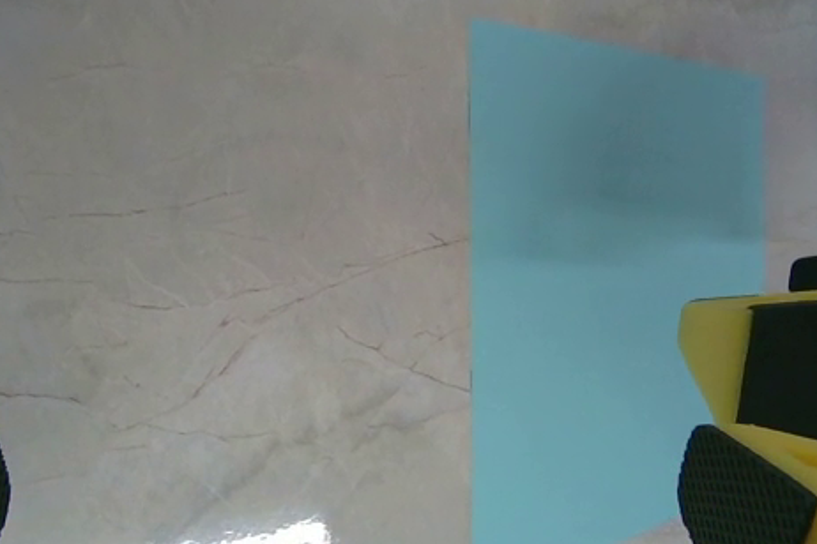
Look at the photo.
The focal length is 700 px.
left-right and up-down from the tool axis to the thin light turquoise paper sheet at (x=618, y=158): right: 10.8 cm, then down: 3.0 cm
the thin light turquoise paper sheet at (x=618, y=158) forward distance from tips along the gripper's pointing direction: 17.7 cm
